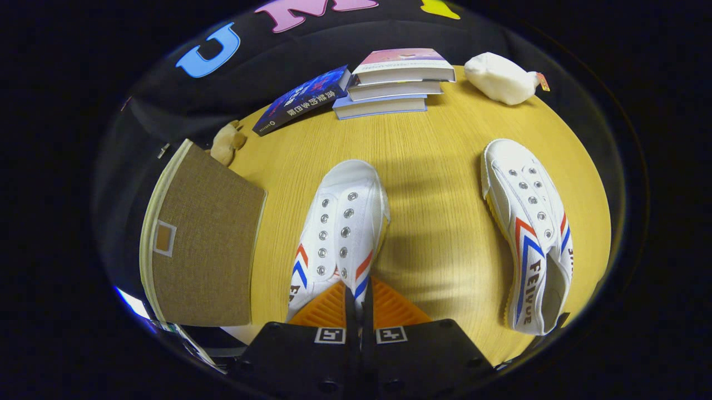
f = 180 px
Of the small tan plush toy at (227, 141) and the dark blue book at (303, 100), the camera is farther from the small tan plush toy.
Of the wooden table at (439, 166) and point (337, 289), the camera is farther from the wooden table at (439, 166).
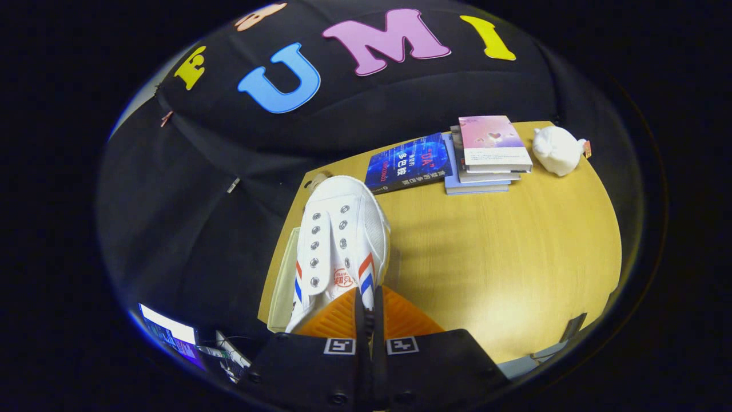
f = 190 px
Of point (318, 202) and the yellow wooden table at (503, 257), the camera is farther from the yellow wooden table at (503, 257).
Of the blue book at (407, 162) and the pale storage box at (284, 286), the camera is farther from the blue book.
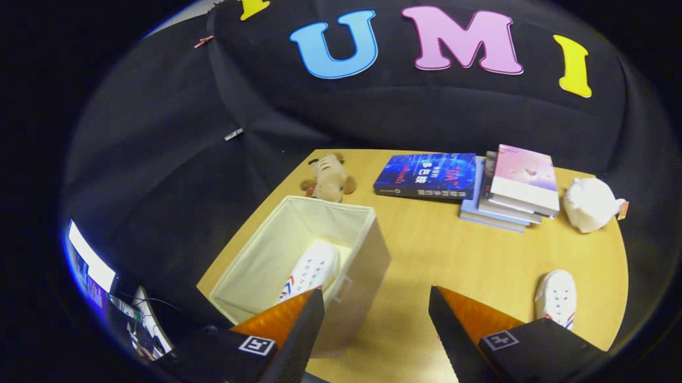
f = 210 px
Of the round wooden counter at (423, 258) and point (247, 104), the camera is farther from point (247, 104).
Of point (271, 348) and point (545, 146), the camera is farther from point (545, 146).
